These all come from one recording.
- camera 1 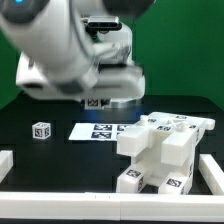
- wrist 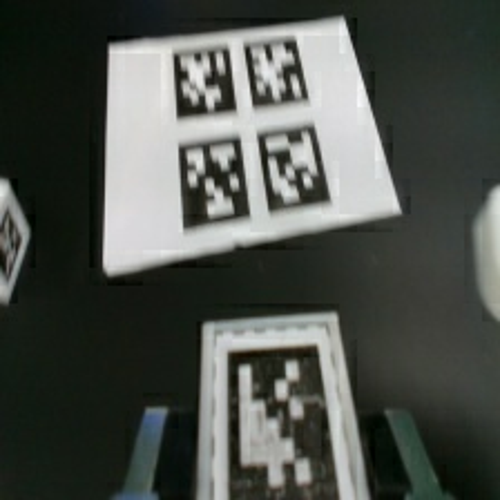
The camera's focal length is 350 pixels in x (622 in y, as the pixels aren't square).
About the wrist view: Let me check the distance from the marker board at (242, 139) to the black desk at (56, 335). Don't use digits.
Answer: fifteen centimetres
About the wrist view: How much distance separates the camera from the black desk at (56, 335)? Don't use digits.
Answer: twenty-one centimetres
